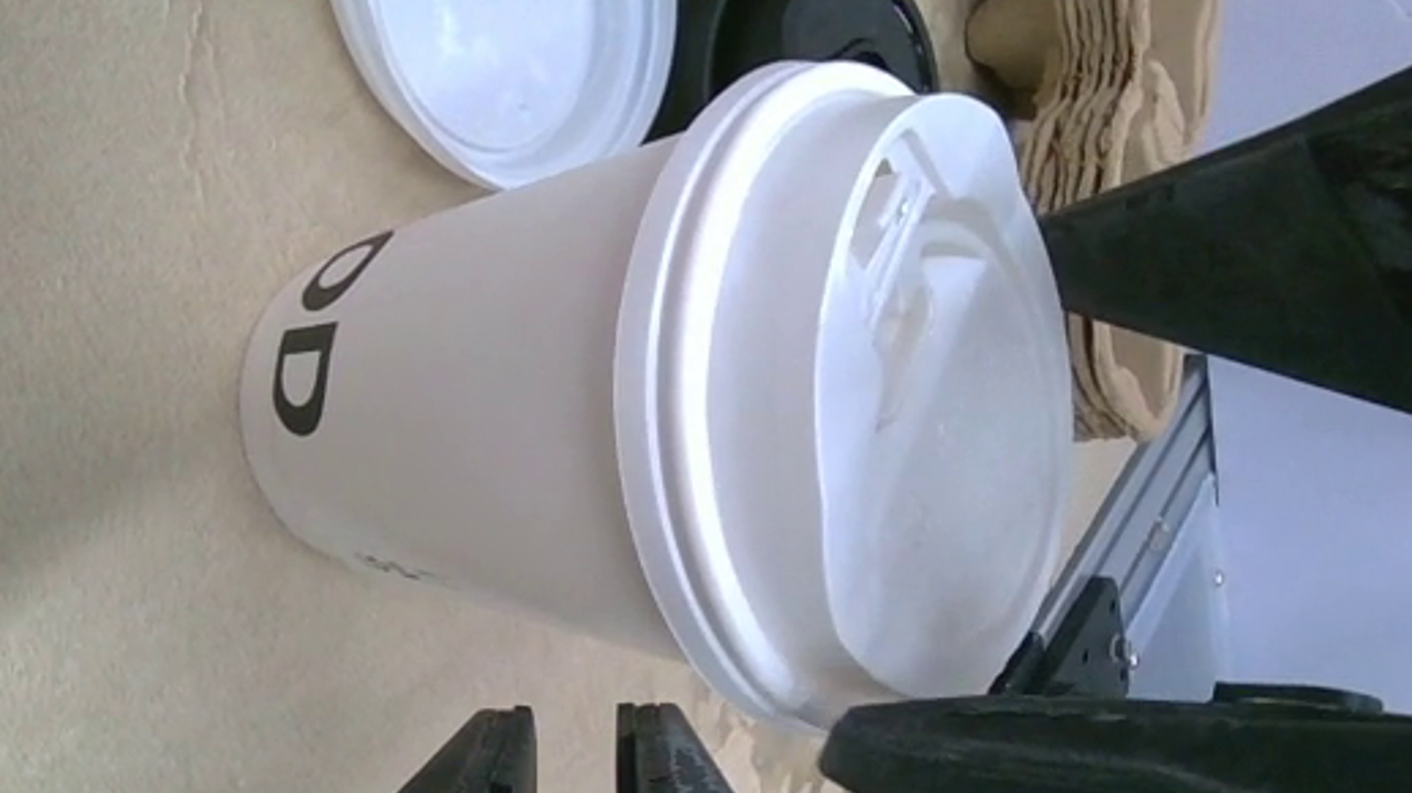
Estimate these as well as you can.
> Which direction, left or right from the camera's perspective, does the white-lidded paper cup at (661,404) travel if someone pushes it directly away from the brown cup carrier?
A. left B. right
A.
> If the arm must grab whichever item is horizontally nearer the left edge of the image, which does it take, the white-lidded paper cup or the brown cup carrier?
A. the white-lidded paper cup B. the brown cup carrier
A.
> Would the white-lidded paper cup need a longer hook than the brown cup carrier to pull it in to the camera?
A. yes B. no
B.
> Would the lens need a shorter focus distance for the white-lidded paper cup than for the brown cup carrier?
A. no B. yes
B.
